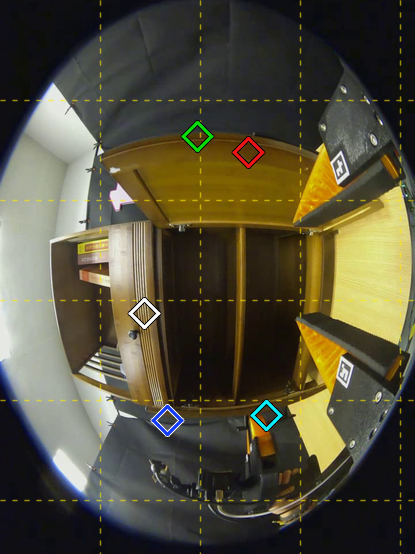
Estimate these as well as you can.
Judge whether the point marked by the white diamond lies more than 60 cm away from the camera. no
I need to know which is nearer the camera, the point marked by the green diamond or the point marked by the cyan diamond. the point marked by the green diamond
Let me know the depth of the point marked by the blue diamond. ~103.9 cm
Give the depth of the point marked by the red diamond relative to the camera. ~15.6 cm
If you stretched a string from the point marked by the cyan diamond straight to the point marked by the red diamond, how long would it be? ~141.8 cm
